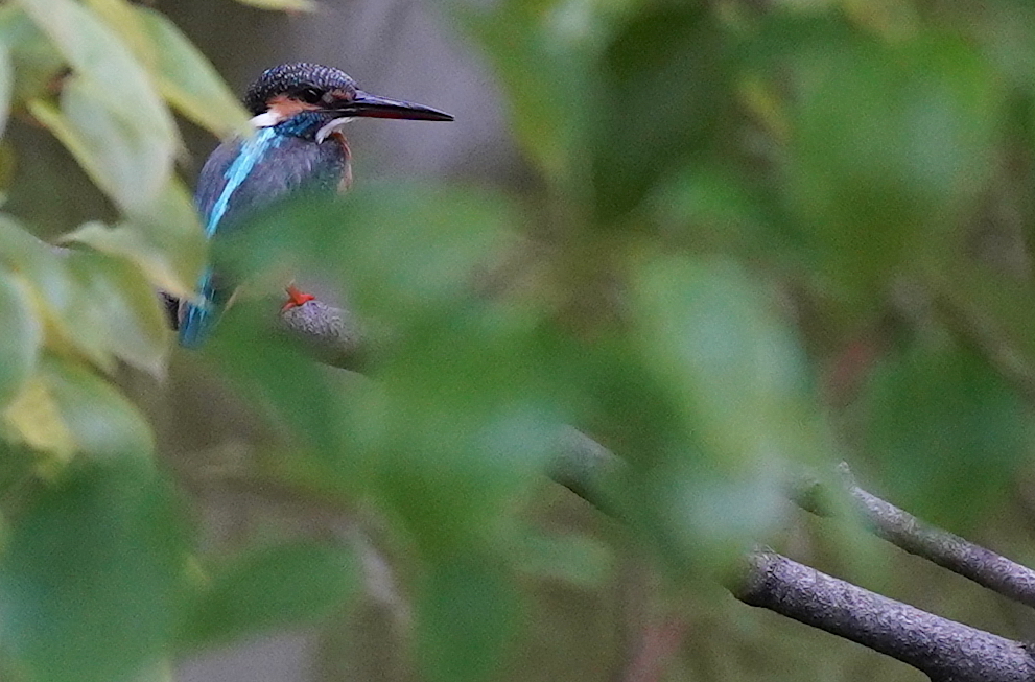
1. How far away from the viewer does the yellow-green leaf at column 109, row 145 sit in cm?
About 38.0 centimeters.
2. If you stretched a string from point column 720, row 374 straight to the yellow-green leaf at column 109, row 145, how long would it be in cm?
My estimate is 16.2 centimeters.
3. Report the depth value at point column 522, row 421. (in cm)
Estimated at 28.9 centimeters.
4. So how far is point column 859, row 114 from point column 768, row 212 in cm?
Somewhere around 2.3 centimeters.
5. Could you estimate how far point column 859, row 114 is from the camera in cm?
Depth: 28.6 centimeters.
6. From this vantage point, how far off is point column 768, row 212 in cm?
29.4 centimeters.
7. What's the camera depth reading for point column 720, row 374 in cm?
Roughly 28.7 centimeters.
